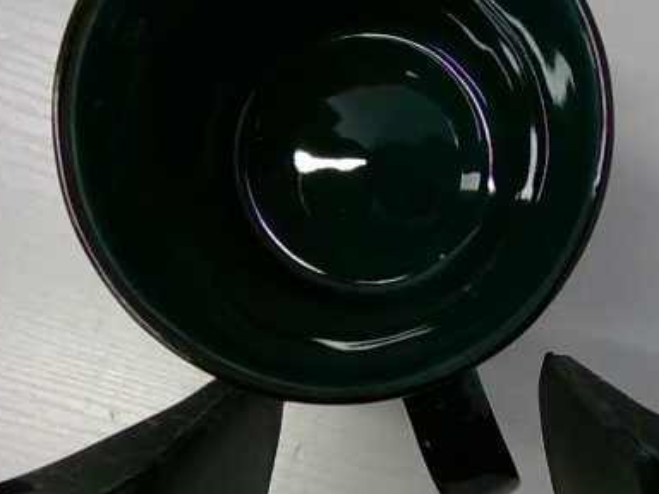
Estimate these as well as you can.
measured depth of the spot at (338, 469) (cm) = 19.9
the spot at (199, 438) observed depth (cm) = 9.6
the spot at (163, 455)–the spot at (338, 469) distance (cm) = 11.9
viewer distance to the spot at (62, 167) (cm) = 11.1
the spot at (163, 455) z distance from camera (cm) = 8.8
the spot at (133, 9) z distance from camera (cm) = 11.3
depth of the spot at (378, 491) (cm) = 19.8
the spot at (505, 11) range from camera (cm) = 12.3
